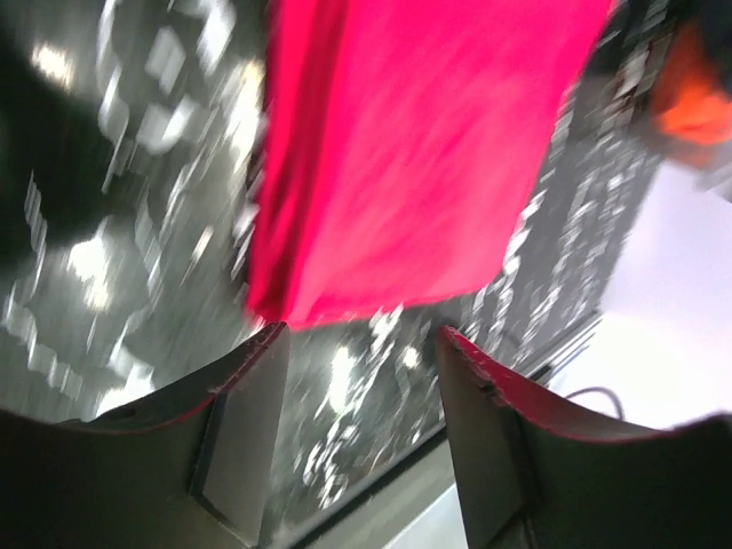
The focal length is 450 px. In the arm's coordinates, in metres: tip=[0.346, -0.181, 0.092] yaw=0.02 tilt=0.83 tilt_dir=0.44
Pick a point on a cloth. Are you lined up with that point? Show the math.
Cloth: pixel (415, 109)
Where the gripper would land if lowered vertically: (237, 253)
Offset right in the image ~ 0.082 m
Offset up in the image ~ 0.054 m
Image right, in the arm's axes = (cos(yaw), sin(yaw)) = (cos(0.02), sin(0.02)) = (1.000, 0.020)
Image up, in the arm's axes = (-sin(yaw), cos(yaw)) = (-0.020, 1.000)
Move = offset right * image right + offset up * image up = 0.082 * (1.000, 0.020) + 0.054 * (-0.020, 1.000) = (0.081, 0.056) m
New position = tip + move = (0.346, -0.181) + (0.081, 0.056) = (0.427, -0.125) m
Length of the move = sqrt(0.081**2 + 0.056**2) = 0.098 m
Lined up (within 0.02 m)? 0.098 >= 0.02, so no
